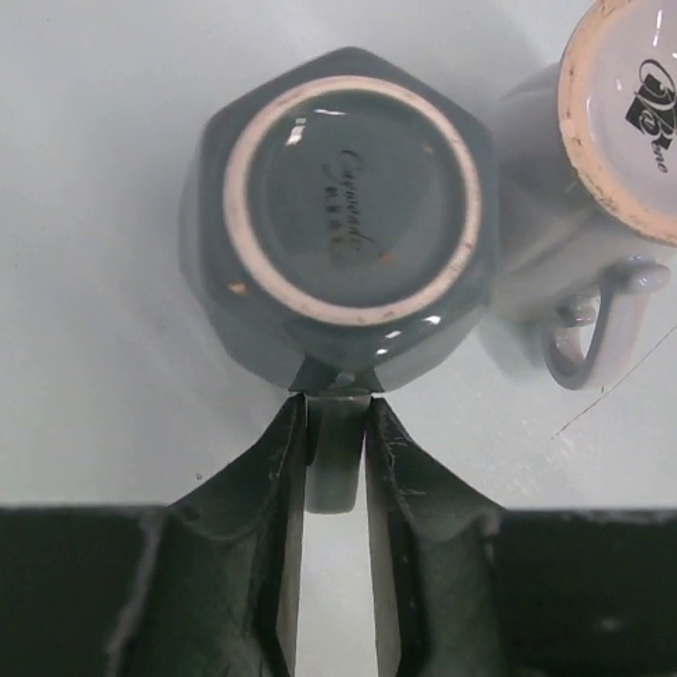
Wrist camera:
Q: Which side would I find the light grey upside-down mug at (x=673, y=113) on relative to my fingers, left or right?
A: Right.
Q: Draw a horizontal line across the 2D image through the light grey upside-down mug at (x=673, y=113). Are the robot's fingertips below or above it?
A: Below.
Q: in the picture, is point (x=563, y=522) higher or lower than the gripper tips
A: Lower.
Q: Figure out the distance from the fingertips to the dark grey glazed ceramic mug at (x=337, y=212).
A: 2.6 inches.
